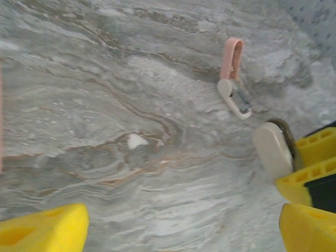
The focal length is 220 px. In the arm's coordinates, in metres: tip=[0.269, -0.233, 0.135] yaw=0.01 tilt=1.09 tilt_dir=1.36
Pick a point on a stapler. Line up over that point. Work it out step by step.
Stapler: at (233, 78)
Spot straight below the gripper: (130, 248)
Error right in the image ~ 0.116 m
Error up in the image ~ 0.226 m
Image right, in the arm's axes = (cos(yaw), sin(yaw)) = (cos(0.01), sin(0.01)) = (1.000, 0.010)
Image up, in the arm's axes = (-sin(yaw), cos(yaw)) = (-0.010, 1.000)
Move = error right * image right + error up * image up = 0.116 * (1.000, 0.010) + 0.226 * (-0.010, 1.000) = (0.114, 0.227) m
Goal = tip + move = (0.269, -0.233) + (0.114, 0.227) = (0.383, -0.006) m
Length of the move = sqrt(0.114**2 + 0.227**2) = 0.254 m
Lined up already (within 0.02 m)? 0.254 >= 0.02, so no
